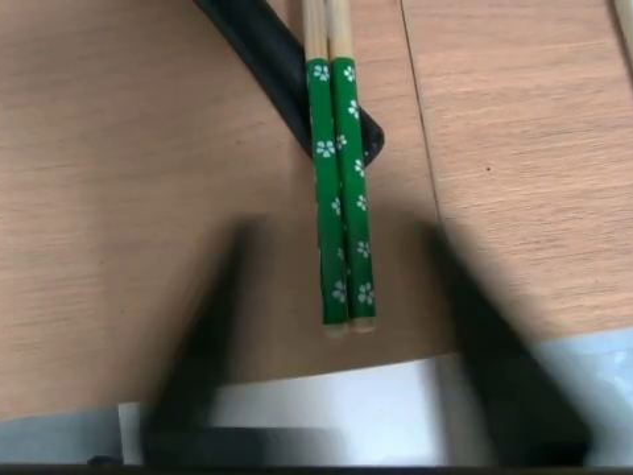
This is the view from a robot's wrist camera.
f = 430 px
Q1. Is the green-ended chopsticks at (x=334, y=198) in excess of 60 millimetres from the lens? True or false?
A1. true

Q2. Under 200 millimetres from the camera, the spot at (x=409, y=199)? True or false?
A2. true

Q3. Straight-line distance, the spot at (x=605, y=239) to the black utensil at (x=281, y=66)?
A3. In the real scene, the spot at (x=605, y=239) and the black utensil at (x=281, y=66) are separated by 118 millimetres, point to point.

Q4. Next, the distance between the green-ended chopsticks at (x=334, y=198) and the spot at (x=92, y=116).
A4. Between the green-ended chopsticks at (x=334, y=198) and the spot at (x=92, y=116), the distance is 89 millimetres.

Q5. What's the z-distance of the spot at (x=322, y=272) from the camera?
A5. Relative to the camera, the spot at (x=322, y=272) sits at a depth of 124 millimetres.

